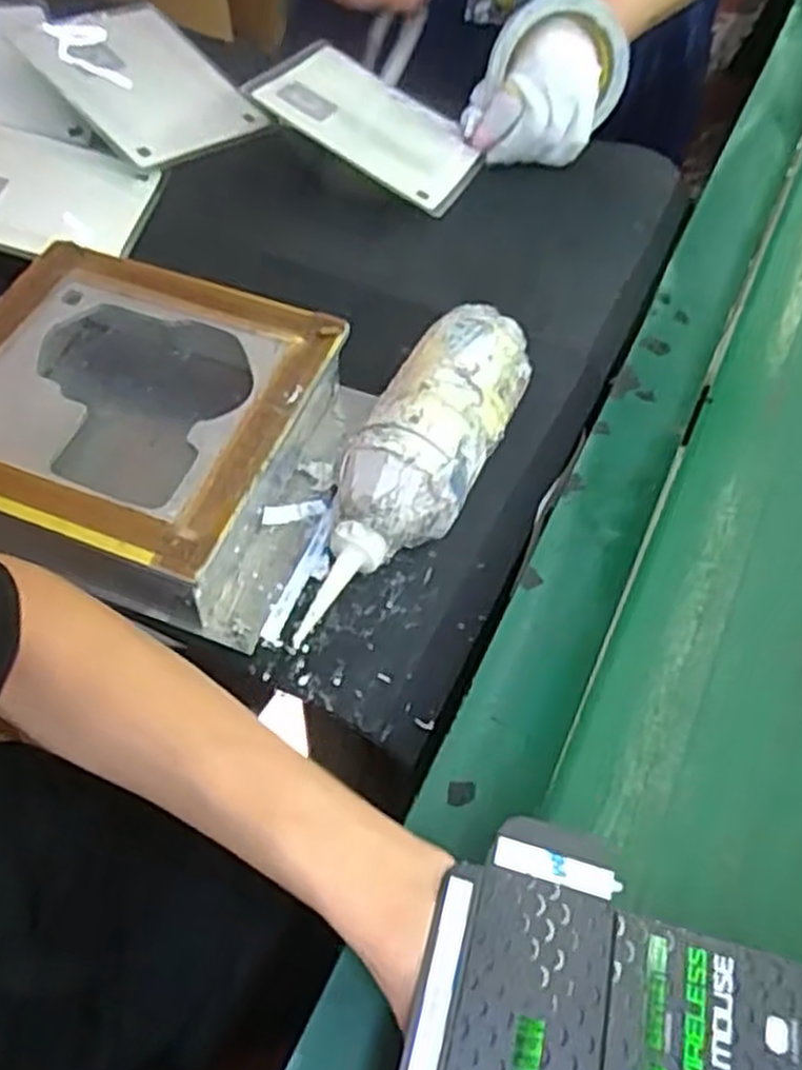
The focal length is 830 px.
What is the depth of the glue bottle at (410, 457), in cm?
48.2
